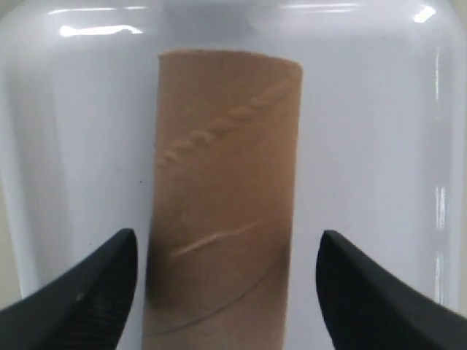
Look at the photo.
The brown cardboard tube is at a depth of 9.5 centimeters.
